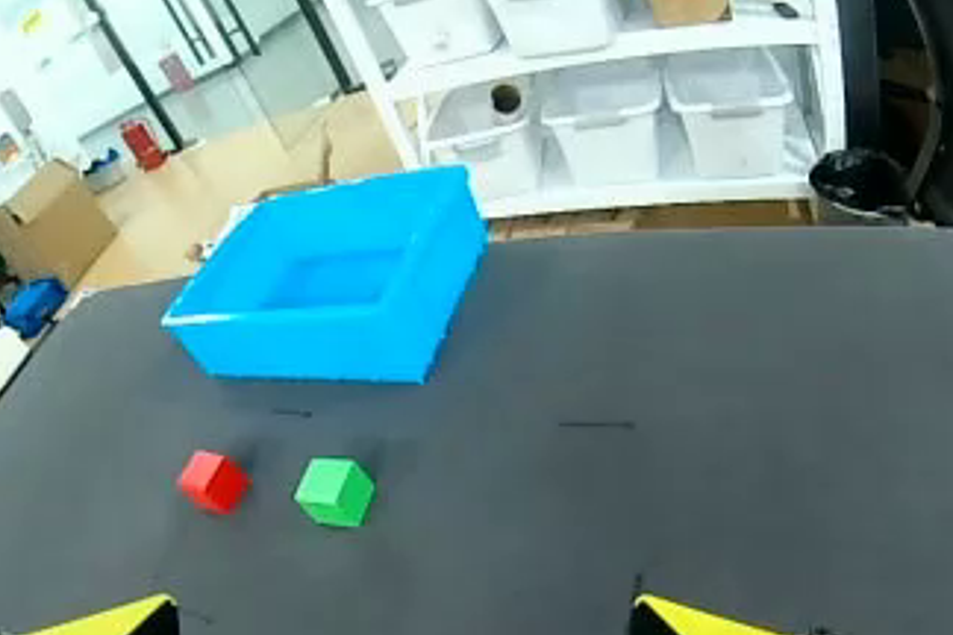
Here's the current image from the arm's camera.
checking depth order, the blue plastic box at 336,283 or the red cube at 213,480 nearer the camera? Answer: Out of the blue plastic box at 336,283 and the red cube at 213,480, closest to the camera is the red cube.
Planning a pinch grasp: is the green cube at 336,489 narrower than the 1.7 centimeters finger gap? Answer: No.
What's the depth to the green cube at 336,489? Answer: The green cube at 336,489 lies at roughly 34.5 centimeters from the camera.
